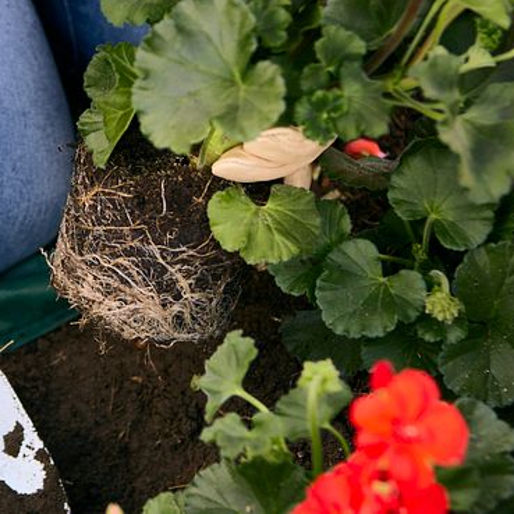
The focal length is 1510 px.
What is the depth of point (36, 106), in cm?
124.9
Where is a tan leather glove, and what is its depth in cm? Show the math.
Location: (272, 158)
Opposite edges: (212, 167), (326, 149)
Size in the image = sqrt((326 - 212)^2 + (167 - 149)^2) = 115 px
Actual size ≈ 7.4 cm
Depth = focal length * actual size / size in the image = 1510 * 7.4 / 115 = 97.2 cm
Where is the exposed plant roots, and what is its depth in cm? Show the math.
Location: (144, 252)
Opposite edges: (77, 155), (205, 336)
Size in the image = sqrt((205 - 77)^2 + (336 - 155)^2) = 222 px
Actual size ≈ 15.5 cm
Depth = focal length * actual size / size in the image = 1510 * 15.5 / 222 = 105.4 cm
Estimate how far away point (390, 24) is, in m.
0.883
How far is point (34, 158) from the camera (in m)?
1.247
